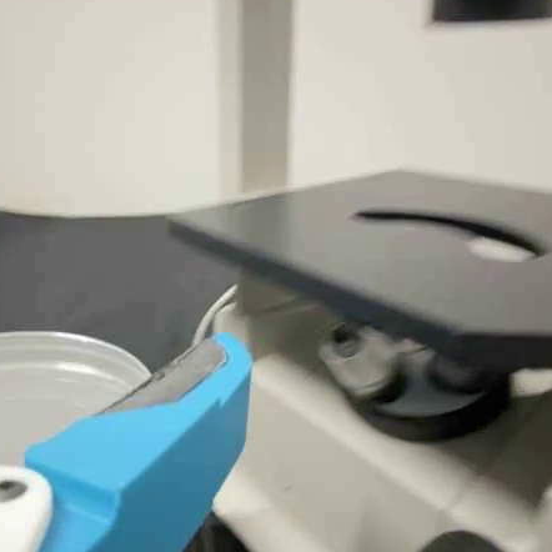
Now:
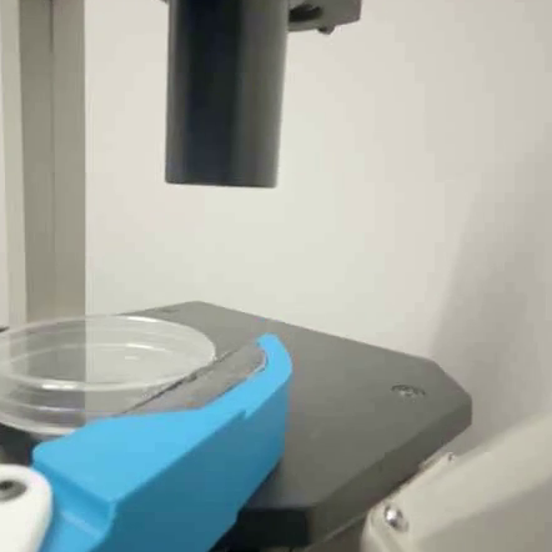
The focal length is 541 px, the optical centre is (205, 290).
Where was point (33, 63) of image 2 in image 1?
[255, 9]
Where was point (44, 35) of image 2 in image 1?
out of view
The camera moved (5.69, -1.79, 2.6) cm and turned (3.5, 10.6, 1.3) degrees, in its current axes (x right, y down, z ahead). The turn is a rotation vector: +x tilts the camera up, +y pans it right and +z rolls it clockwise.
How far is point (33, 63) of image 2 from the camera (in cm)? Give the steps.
Same point in image 1: (255, 9)
Lens distortion: small
With the camera's turn undone = (255, 9) rotated by (-3.5, -10.6, -1.3) degrees = (149, 50)
Parallax in x = 149 - 33 = 116 px
Pixels from centre = 149 - 205 = -56 px
Depth = (focal length * move right - pixels from centre * move ahead) / parallax = (541 * 5.69 - (-56) * 2.6) / 116 = (3078.29 - (-145.6)) / 116 = 3223.89 / 116 = 27.8 cm
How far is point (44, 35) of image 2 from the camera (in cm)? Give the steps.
Same point in image 1: out of view, so can't triangulate
Depth ≈ 28.7 cm
